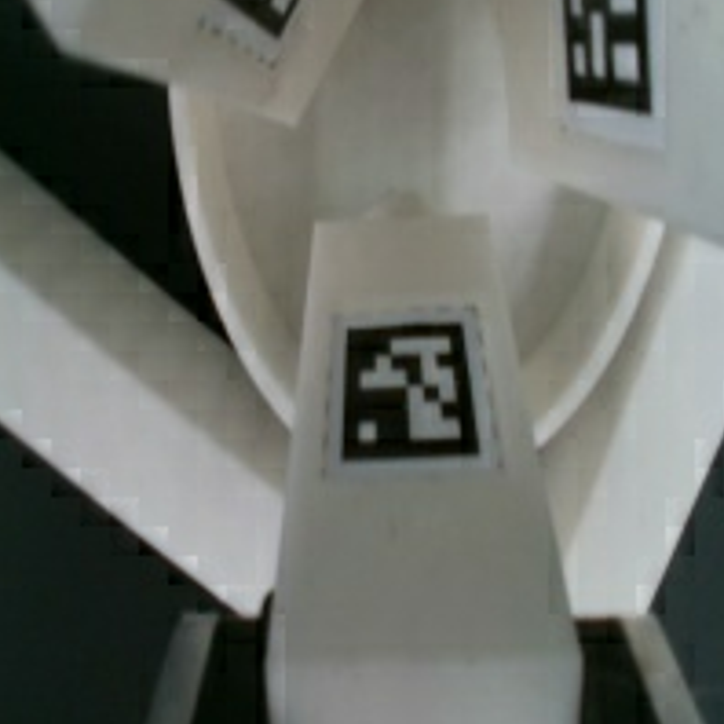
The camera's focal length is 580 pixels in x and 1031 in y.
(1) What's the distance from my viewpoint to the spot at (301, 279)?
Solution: Roughly 13.8 cm.
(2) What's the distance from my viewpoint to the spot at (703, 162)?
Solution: Roughly 6.4 cm.
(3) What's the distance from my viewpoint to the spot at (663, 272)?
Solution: Roughly 11.8 cm.
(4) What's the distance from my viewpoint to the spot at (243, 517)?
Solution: Roughly 13.3 cm.
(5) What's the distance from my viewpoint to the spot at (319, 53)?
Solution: Roughly 10.6 cm.
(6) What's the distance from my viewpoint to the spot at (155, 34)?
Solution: Roughly 6.6 cm.
